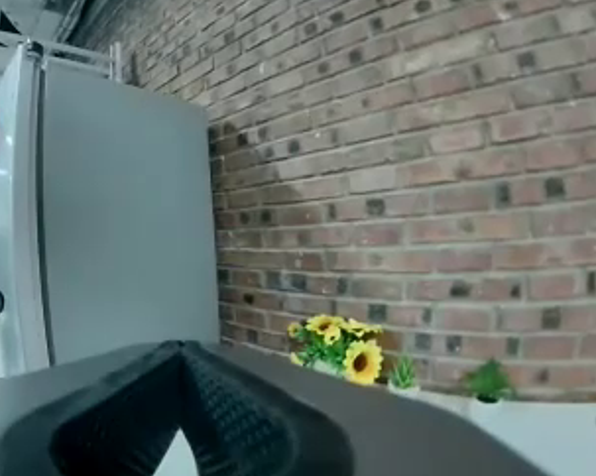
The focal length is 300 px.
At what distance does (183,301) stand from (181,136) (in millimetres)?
441

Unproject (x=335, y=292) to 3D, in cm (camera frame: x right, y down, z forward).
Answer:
(9.1, 12.8, 74.8)

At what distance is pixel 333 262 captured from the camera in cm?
74.2

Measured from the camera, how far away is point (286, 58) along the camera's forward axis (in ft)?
2.40

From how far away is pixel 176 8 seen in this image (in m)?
0.90

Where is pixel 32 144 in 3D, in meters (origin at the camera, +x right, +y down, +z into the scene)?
(-0.459, -0.164, 0.366)

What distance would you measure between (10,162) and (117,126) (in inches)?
9.83

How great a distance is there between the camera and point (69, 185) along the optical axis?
44.2cm

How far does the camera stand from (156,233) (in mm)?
640

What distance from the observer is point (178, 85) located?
93.7 centimetres

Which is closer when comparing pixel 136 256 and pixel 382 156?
pixel 136 256

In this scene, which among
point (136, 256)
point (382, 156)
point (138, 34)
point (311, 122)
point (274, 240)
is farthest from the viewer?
point (138, 34)

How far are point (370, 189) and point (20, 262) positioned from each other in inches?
28.32

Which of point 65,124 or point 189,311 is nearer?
point 65,124

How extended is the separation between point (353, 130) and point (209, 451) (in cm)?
69.0

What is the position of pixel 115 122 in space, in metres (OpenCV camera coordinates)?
(-0.385, -0.254, 0.530)

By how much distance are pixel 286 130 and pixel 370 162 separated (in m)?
0.23

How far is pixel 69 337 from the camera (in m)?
0.45

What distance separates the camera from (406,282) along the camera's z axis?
67.1cm

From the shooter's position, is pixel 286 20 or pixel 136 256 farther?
pixel 286 20

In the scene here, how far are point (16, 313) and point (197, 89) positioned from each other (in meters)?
0.86

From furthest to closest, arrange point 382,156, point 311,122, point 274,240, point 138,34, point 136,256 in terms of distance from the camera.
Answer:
point 138,34, point 274,240, point 311,122, point 382,156, point 136,256

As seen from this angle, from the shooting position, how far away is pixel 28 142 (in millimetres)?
359
